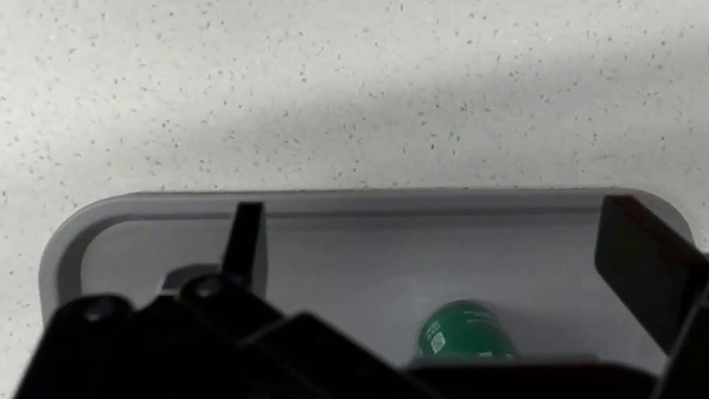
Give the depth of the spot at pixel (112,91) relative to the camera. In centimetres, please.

34.7 cm

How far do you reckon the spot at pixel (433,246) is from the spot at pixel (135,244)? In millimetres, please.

190 mm

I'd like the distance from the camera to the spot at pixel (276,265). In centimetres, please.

39.8 cm

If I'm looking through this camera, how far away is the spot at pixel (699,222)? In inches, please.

17.1 in

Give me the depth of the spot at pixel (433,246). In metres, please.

0.410 m

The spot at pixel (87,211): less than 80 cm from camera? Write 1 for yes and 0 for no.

1

